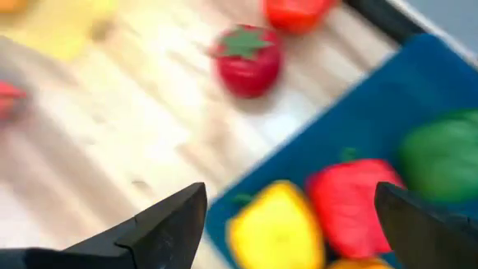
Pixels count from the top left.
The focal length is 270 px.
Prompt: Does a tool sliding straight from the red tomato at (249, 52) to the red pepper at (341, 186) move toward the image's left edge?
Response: no

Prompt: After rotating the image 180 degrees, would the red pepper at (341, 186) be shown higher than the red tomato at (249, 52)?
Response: yes

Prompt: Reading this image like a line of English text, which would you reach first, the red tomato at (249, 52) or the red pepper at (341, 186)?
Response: the red tomato

